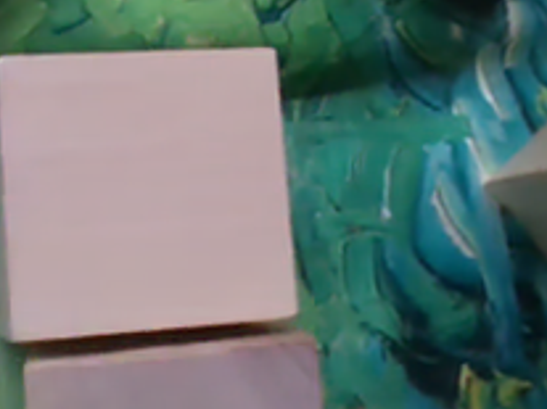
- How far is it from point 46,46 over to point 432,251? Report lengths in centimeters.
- roughly 11.6cm
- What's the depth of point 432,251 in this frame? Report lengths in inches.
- 12.8in from the camera.
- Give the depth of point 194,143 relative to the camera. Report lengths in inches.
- 9.8in or so.
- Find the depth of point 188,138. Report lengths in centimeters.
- About 24.9cm.
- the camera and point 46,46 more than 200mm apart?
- yes
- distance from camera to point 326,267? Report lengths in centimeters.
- Estimated at 31.5cm.
